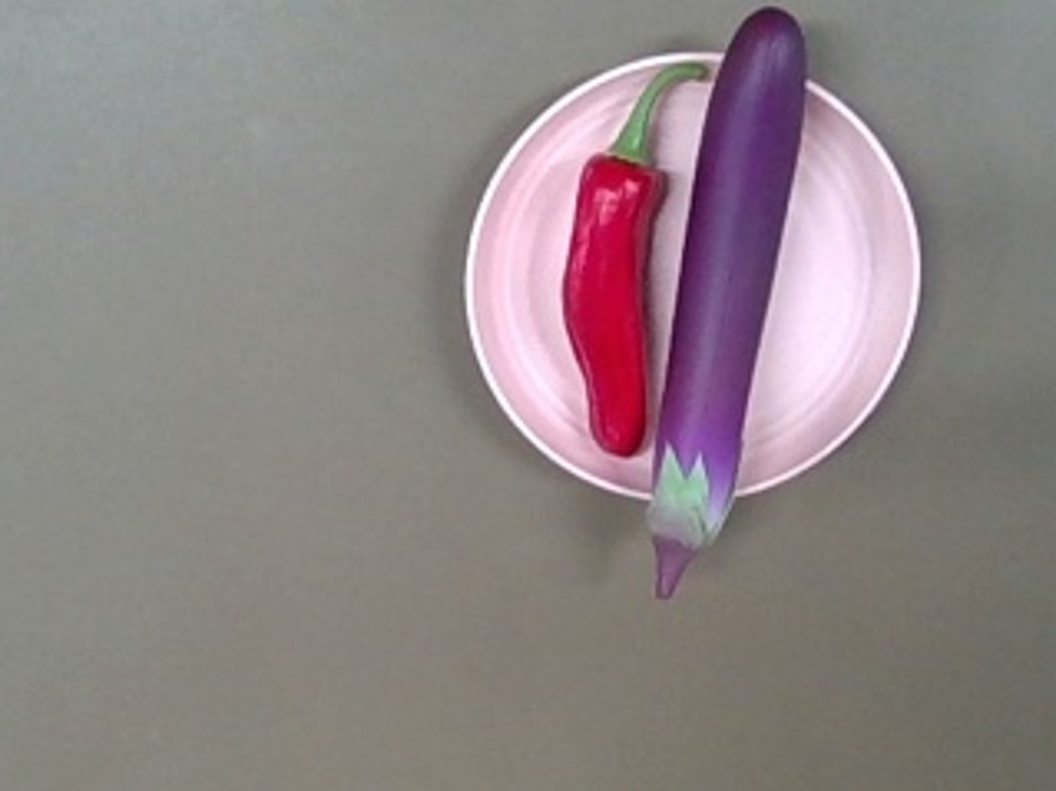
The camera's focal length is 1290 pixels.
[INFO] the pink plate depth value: 57.1 cm
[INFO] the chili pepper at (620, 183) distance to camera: 53.9 cm
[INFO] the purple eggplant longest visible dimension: 25.8 cm
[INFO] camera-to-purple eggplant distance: 50.8 cm
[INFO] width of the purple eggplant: 3.7 cm
